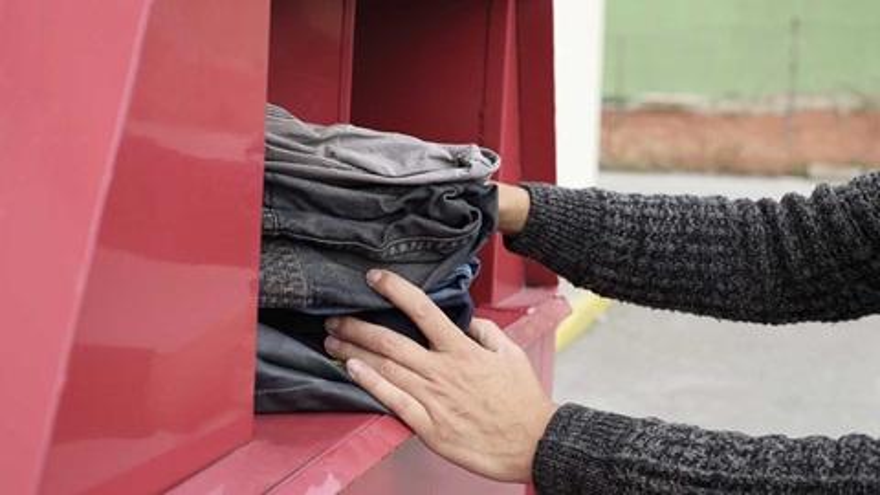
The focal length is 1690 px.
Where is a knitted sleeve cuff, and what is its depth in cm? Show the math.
Pixel: (558, 228)
Endpoints: (545, 264), (571, 189)
Size in the image = sqrt((571 - 545)^2 + (264 - 189)^2) = 79 px
True size: about 7.2 cm
Distance from the camera = focal length * true size / size in the image = 1690 * 7.2 / 79 = 154.0 cm
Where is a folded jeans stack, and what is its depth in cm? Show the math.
Pixel: (352, 237)
Endpoints: (257, 409), (422, 142)
Size in the image = sqrt((422 - 257)^2 + (409 - 142)^2) = 314 px
True size: about 23.6 cm
Distance from the camera = focal length * true size / size in the image = 1690 * 23.6 / 314 = 127.0 cm
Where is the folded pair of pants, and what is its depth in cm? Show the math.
Pixel: (367, 154)
Endpoints: (266, 143), (495, 169)
Size in the image = sqrt((495 - 266)^2 + (169 - 143)^2) = 230 px
True size: about 17.7 cm
Distance from the camera = focal length * true size / size in the image = 1690 * 17.7 / 230 = 130.1 cm
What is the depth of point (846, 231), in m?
1.479
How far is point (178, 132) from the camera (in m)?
1.036
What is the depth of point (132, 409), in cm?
101.7
